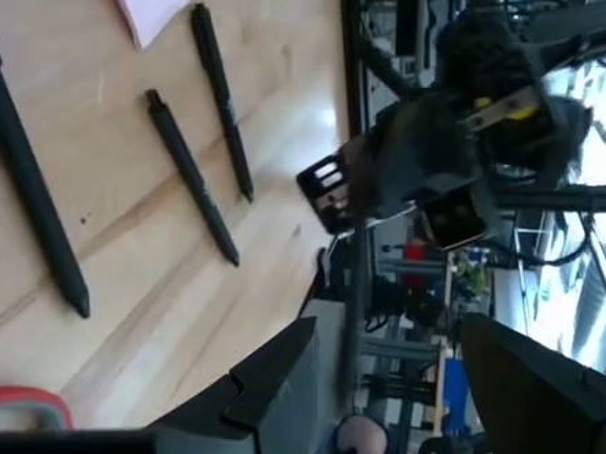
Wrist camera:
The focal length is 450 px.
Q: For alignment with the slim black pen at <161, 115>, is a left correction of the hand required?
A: yes
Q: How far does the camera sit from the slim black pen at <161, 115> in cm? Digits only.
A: 23.9
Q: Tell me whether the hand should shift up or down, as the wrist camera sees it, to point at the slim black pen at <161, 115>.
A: up
